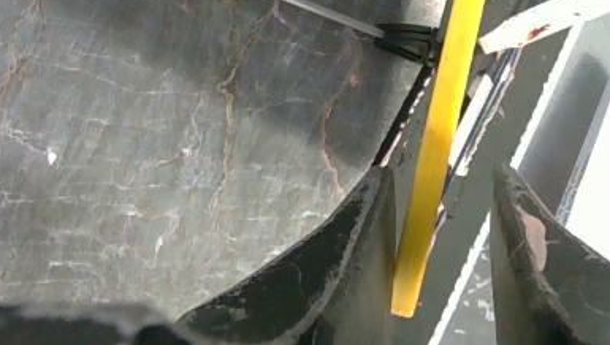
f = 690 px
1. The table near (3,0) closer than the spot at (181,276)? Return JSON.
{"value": true}
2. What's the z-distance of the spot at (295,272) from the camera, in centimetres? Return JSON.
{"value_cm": 9.4}
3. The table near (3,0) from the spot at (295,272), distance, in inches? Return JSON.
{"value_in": 9.1}
